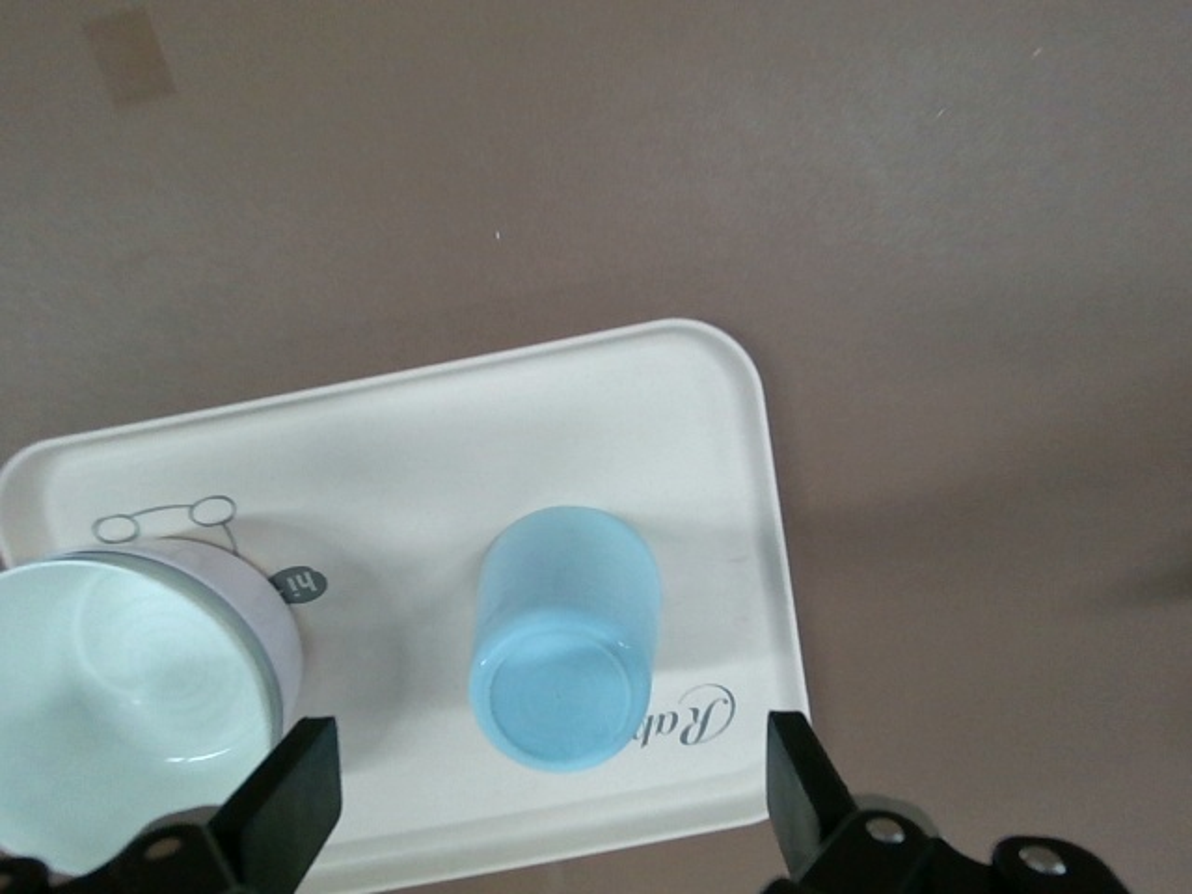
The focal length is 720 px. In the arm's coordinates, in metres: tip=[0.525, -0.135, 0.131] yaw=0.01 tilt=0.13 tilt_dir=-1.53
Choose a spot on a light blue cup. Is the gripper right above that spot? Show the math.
Light blue cup: at (563, 652)
Spot straight below the gripper: (564, 643)
Offset right in the image ≈ 0.000 m
Offset up in the image ≈ -0.003 m
Image right, in the arm's axes = (cos(yaw), sin(yaw)) = (cos(0.01), sin(0.01)) = (1.000, 0.010)
Image up, in the arm's axes = (-sin(yaw), cos(yaw)) = (-0.010, 1.000)
Move = offset right * image right + offset up * image up = 0.000 * (1.000, 0.010) + (-0.003) * (-0.010, 1.000) = (0.000, -0.003) m
Target = tip + move = (0.525, -0.135) + (0.000, -0.003) = (0.525, -0.138) m
Length of the move = sqrt(0.000^2 + (-0.003)^2) = 0.003 m
Lined up (within 0.02 m)? 0.003 < 0.02, so yes
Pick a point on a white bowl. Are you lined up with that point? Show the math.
White bowl: at (121, 652)
Spot straight below the gripper: (564, 643)
Offset right in the image ≈ -0.182 m
Offset up in the image ≈ -0.039 m
Image right, in the arm's axes = (cos(yaw), sin(yaw)) = (cos(0.01), sin(0.01)) = (1.000, 0.010)
Image up, in the arm's axes = (-sin(yaw), cos(yaw)) = (-0.010, 1.000)
Move = offset right * image right + offset up * image up = -0.182 * (1.000, 0.010) + (-0.039) * (-0.010, 1.000) = (-0.182, -0.041) m
Target = tip + move = (0.525, -0.135) + (-0.182, -0.041) = (0.343, -0.176) m
Length of the move = sqrt((-0.182)^2 + (-0.041)^2) = 0.187 m
Lined up (within 0.02 m)? 0.187 >= 0.02, so no
